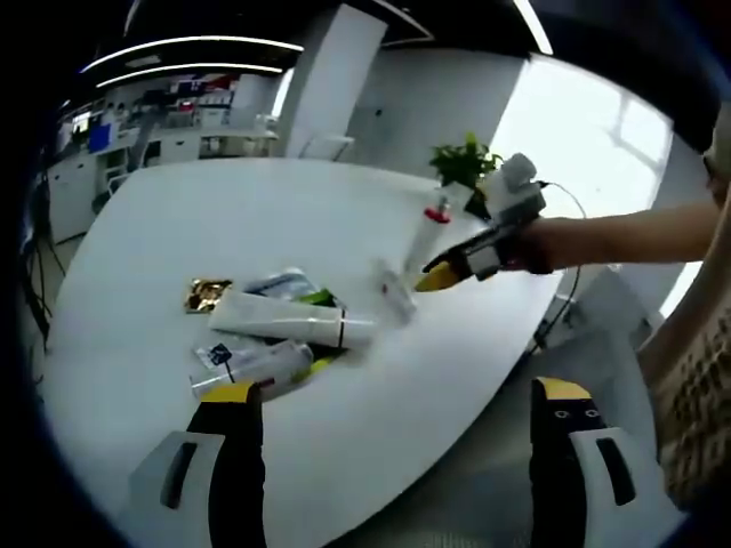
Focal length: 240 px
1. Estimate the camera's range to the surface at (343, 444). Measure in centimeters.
I'd estimate 17.7 centimeters.
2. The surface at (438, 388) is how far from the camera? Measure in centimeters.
Close to 26.1 centimeters.
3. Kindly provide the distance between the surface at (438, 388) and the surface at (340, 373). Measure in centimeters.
About 11.5 centimeters apart.
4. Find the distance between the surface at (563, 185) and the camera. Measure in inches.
67.7 inches or so.
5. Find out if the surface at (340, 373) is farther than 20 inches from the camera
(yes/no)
no
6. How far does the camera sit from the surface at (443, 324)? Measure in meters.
0.363 meters.
